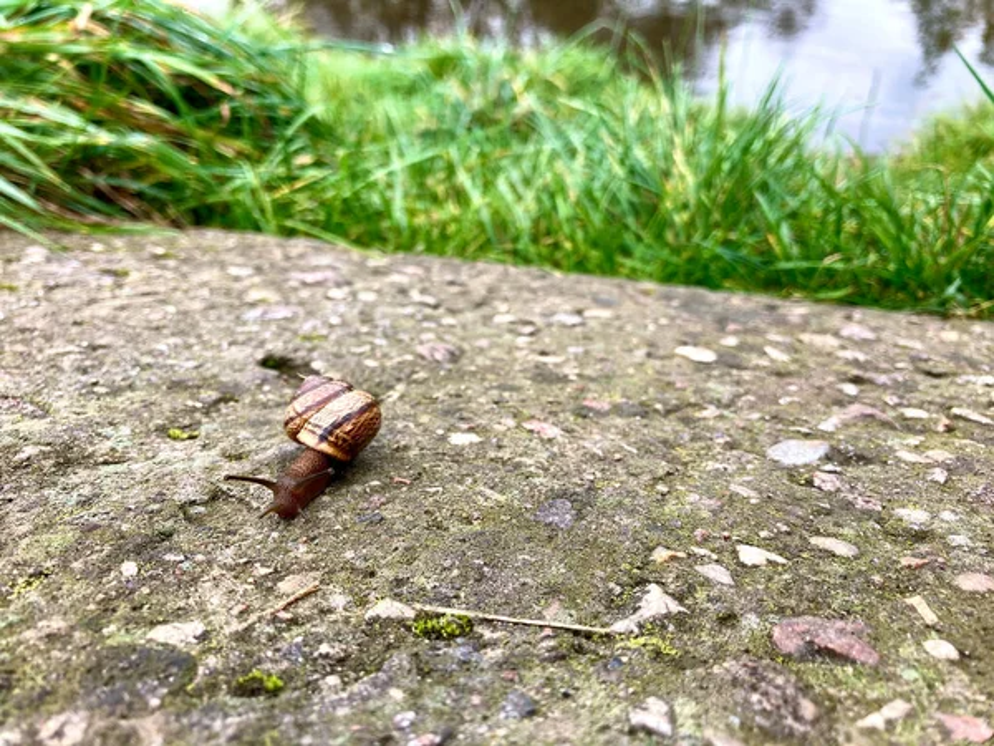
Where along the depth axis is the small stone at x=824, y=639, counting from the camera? 8.8 in.
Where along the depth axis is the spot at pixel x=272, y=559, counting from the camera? 9.4 in.
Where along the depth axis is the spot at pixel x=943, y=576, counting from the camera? 9.4 in.
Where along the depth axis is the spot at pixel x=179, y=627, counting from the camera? 8.7 in.
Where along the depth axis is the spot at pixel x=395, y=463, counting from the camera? 10.7 in.
